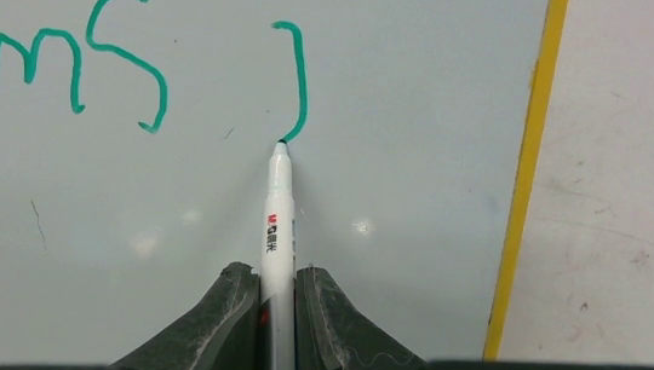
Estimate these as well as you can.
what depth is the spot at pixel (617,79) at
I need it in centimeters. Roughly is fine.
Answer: It's 44 cm away.
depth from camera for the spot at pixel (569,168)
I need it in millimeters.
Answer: Looks like 393 mm.
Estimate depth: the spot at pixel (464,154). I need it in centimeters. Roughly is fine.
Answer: Roughly 19 cm.
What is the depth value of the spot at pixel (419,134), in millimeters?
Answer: Roughly 188 mm from the viewpoint.
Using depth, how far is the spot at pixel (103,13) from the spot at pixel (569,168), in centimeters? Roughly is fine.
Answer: Straight line: 34 cm.
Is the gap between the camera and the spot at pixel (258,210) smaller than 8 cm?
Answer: No
